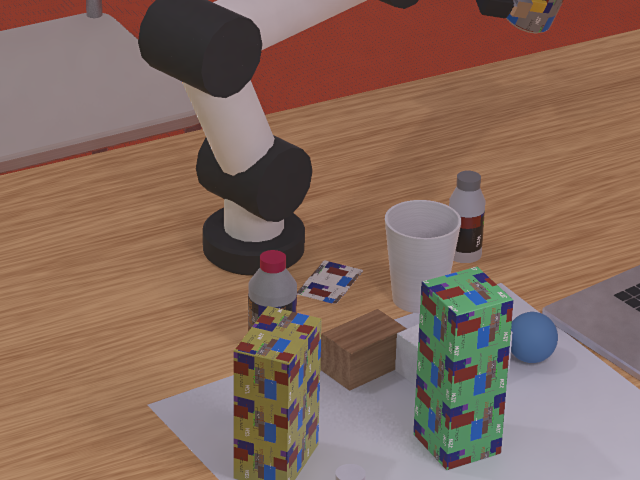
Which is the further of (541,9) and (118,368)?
(541,9)

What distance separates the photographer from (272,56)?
15.174 feet

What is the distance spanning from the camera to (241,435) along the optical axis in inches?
89.35

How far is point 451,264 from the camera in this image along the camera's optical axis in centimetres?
257.2

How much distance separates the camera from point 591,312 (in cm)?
257.6

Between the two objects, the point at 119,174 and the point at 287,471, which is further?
the point at 119,174

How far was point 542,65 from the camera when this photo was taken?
316.3 centimetres

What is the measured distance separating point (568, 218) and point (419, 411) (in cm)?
53.3

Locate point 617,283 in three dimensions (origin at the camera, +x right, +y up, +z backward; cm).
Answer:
(36.6, -5.3, -263.2)

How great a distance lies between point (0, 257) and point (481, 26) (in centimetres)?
228.5

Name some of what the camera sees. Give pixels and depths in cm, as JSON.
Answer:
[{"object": "box", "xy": [276, 396], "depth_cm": 222.5}]

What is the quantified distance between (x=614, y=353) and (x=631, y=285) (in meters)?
0.153

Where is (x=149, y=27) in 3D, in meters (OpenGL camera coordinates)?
(-0.196, 0.245, -2.465)

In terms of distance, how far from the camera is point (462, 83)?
3109mm

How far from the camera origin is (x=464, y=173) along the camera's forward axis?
2.655 meters

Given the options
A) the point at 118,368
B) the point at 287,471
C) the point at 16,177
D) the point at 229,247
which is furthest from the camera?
the point at 16,177

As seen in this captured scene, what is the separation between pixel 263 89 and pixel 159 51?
2036mm

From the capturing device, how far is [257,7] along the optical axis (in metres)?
2.532
